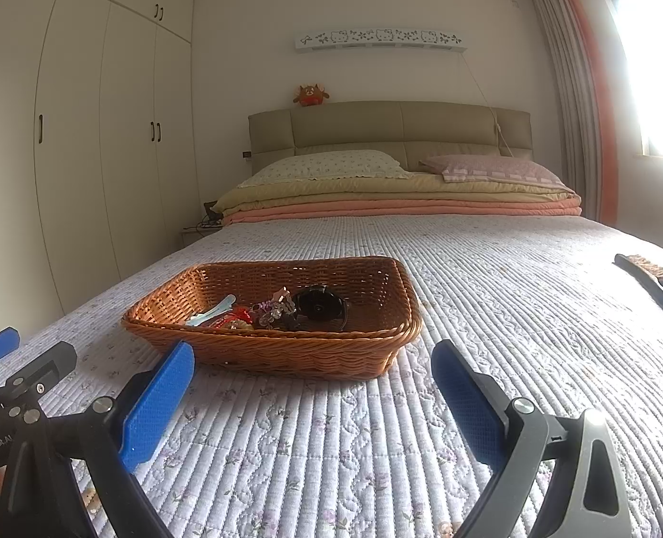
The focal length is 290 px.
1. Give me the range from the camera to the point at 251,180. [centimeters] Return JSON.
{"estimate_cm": 122.3}
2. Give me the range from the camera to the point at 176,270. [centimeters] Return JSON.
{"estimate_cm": 59.3}
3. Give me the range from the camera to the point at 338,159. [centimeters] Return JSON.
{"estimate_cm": 120.7}
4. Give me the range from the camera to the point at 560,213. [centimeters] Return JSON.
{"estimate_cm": 105.8}
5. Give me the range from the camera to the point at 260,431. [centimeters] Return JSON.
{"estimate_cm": 19.0}
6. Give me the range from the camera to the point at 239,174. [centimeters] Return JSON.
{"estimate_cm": 190.7}
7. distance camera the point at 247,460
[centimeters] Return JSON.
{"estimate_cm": 16.4}
